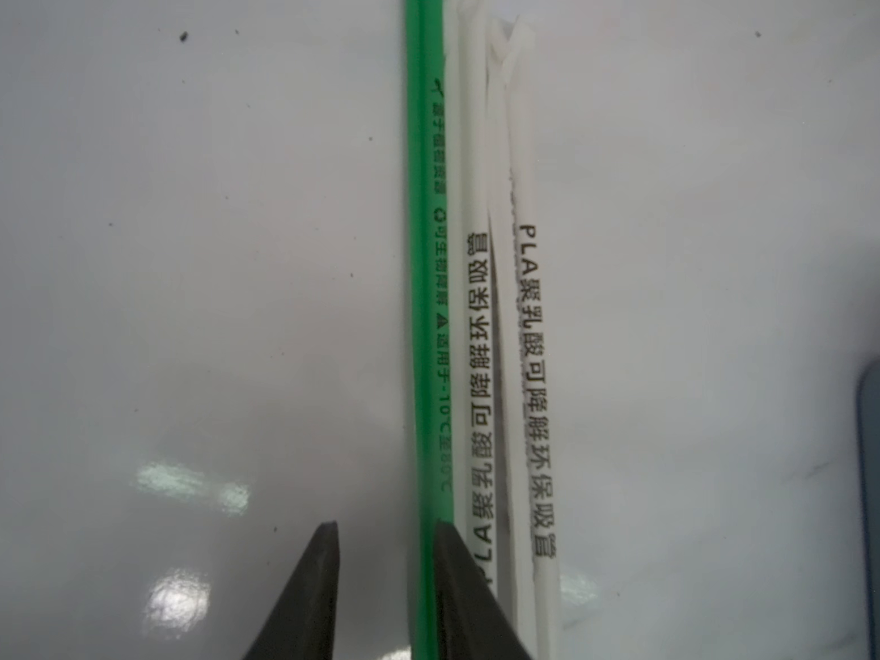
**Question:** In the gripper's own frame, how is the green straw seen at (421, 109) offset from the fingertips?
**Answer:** Right: 1.0 centimetres; up: 9.3 centimetres; forward: 7.1 centimetres

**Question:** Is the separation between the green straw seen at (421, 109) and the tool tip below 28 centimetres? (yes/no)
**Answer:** Yes

